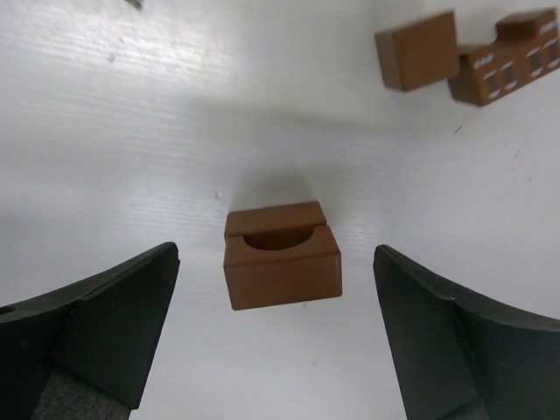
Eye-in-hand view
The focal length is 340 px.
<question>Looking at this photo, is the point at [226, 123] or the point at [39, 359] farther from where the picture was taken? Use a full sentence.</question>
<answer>Of the point at [226, 123] and the point at [39, 359], the more remote from the camera is the point at [226, 123].</answer>
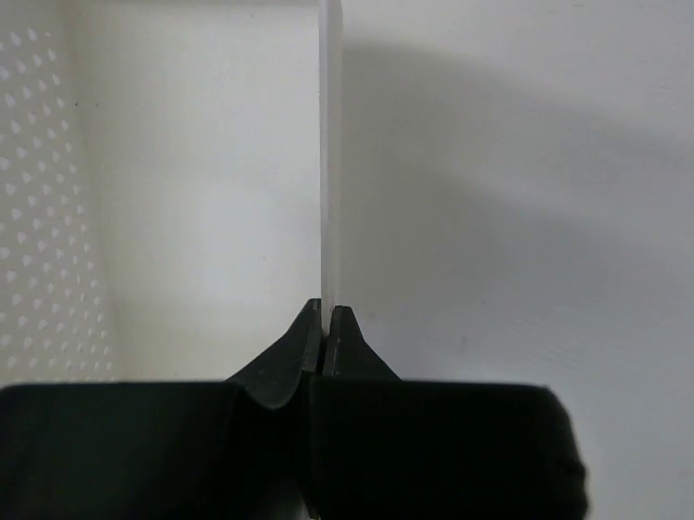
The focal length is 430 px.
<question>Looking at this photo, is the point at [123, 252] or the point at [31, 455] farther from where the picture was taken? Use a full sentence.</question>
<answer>Of the point at [123, 252] and the point at [31, 455], the more remote from the camera is the point at [123, 252].</answer>
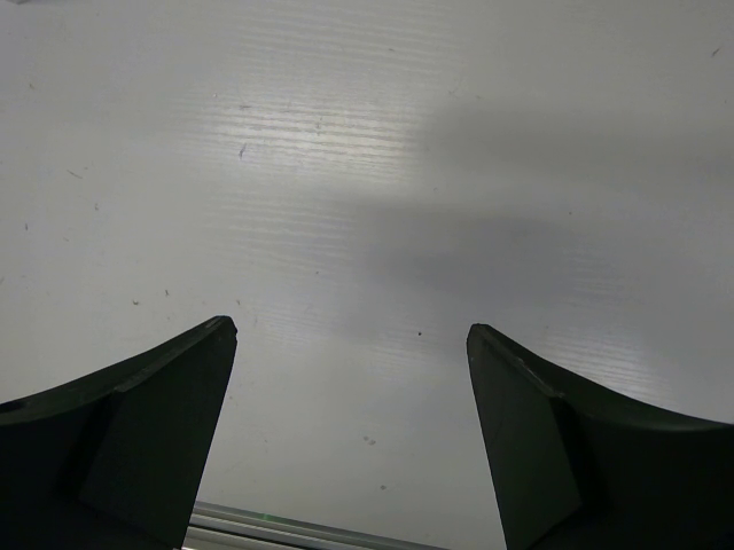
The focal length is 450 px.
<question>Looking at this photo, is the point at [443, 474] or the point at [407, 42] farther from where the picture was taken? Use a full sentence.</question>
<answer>Of the point at [443, 474] and the point at [407, 42], the more remote from the camera is the point at [443, 474].</answer>
